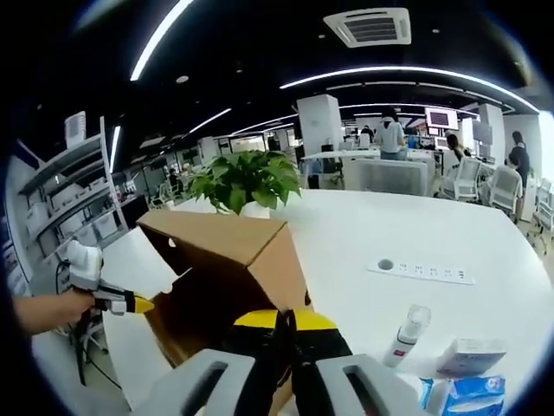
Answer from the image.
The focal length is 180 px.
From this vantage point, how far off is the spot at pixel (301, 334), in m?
I'd estimate 0.076 m.
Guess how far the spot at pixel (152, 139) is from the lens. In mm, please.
That's 4373 mm.
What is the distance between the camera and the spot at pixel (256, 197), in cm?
It's 52.3 cm away.
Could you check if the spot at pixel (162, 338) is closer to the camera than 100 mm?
no
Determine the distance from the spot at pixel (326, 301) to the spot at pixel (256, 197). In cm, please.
Somewhere around 34.1 cm.
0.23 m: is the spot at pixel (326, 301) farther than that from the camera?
yes
